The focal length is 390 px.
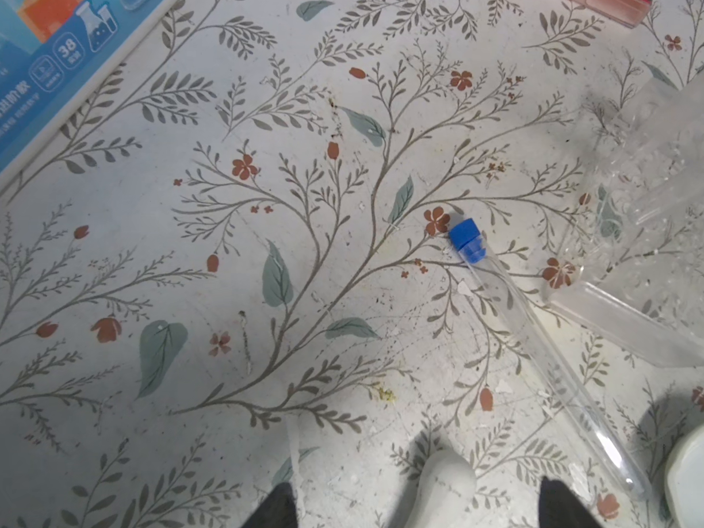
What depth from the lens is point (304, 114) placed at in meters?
0.230

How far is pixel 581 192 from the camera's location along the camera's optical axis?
219 millimetres

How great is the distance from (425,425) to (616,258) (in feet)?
0.472

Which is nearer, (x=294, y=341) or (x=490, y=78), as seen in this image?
(x=294, y=341)

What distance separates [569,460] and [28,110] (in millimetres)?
295

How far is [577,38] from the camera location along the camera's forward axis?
24.8cm

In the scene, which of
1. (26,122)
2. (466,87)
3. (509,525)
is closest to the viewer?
(509,525)

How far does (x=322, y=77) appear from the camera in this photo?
23.7 centimetres

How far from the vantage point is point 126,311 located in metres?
0.202

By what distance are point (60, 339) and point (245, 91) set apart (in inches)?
5.73

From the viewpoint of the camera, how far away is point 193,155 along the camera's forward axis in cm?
22.3

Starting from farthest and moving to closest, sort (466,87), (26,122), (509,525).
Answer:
(466,87) > (26,122) > (509,525)

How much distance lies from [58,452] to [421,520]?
15.7cm

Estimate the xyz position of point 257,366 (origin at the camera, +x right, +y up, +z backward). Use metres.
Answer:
(-0.043, -0.046, -0.194)

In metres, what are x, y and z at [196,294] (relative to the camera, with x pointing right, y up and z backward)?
(-0.073, -0.015, -0.204)

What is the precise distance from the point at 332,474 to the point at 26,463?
12.7 cm

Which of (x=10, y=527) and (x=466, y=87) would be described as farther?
(x=466, y=87)

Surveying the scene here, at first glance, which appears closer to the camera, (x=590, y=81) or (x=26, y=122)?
(x=26, y=122)

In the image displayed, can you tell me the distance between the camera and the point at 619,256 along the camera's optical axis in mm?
207

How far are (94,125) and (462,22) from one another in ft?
0.713

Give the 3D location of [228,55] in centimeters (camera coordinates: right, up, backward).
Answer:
(-6.7, 10.9, -23.9)

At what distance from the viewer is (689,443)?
161mm

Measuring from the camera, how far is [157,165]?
0.221 meters
